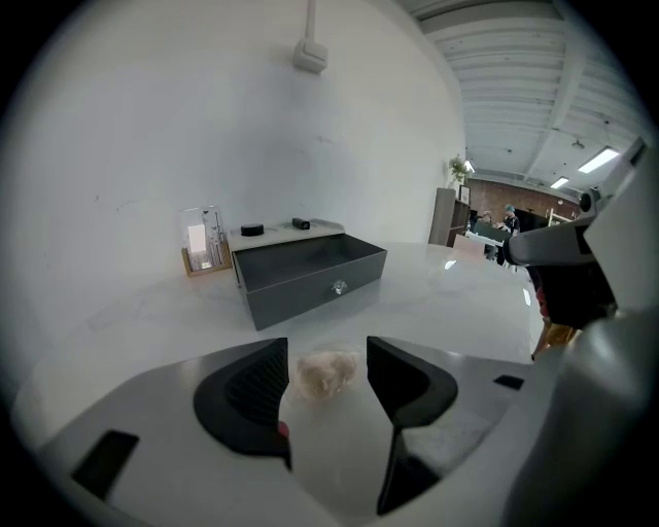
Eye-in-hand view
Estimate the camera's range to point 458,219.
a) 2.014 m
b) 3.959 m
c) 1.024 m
c
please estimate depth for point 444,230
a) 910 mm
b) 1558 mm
a
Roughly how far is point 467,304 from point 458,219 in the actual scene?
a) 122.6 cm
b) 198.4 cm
a
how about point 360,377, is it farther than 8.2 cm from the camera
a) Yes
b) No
a
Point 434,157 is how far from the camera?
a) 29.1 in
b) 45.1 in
a
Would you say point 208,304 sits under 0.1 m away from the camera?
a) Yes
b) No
b
